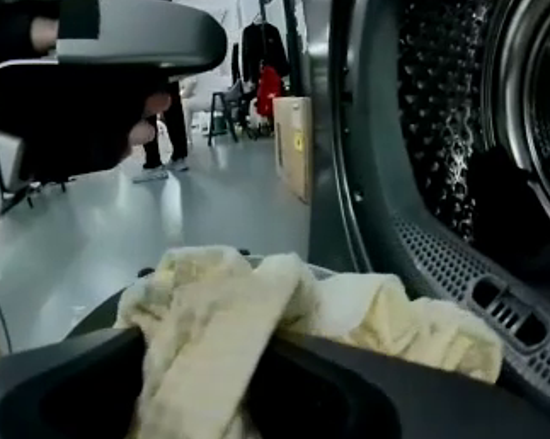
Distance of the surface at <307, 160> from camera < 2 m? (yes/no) Yes.
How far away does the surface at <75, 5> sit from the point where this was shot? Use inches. 2.3 in.
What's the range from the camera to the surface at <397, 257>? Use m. 0.280 m.
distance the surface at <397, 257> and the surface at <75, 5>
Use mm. 324 mm.
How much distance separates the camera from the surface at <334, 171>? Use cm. 33.7 cm.
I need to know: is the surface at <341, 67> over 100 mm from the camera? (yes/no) Yes.
